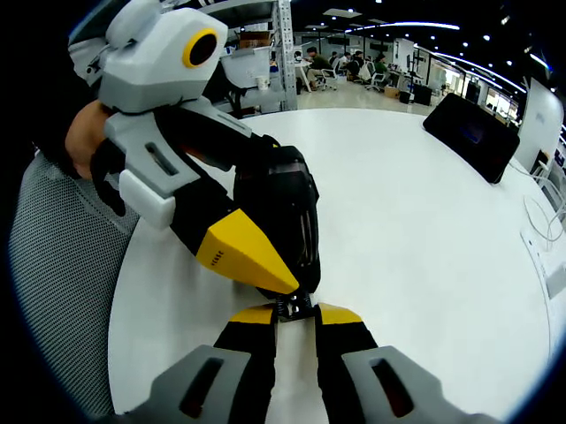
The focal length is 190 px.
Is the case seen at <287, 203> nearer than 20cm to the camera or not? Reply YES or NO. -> YES
